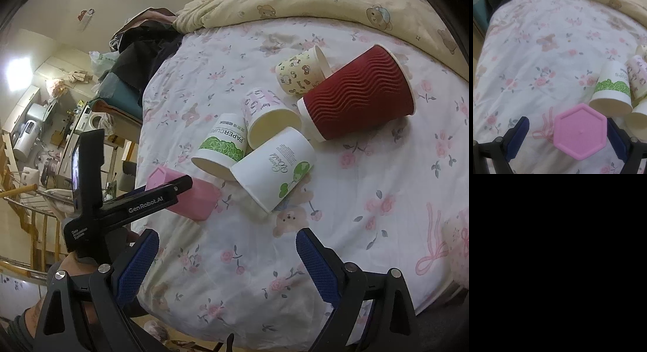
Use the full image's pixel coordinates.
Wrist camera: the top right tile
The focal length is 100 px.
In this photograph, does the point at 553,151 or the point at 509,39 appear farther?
the point at 509,39

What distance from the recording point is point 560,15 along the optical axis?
0.285 m

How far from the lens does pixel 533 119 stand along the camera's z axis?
170 mm

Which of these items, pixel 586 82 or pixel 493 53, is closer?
pixel 586 82

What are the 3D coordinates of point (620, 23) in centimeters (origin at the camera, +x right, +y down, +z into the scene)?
(20.8, -22.5, 26.1)

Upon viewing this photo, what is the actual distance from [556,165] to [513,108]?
13.0cm

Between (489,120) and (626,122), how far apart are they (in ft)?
0.872

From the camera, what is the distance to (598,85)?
0.484 feet

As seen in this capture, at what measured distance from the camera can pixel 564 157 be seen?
0.143 metres

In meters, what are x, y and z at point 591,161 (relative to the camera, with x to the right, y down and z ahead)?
(0.052, 0.129, 0.137)

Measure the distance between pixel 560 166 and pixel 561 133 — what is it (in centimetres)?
11.0

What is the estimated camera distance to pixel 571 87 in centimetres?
19.2

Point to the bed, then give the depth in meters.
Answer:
(541,54), 0.225 meters

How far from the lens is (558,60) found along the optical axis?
0.709 feet

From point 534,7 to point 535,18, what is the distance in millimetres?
98

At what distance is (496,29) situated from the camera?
0.891ft

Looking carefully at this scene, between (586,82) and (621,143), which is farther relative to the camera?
(586,82)

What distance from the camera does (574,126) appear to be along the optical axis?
0.270ft

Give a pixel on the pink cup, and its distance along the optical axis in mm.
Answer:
[580,131], 81 mm
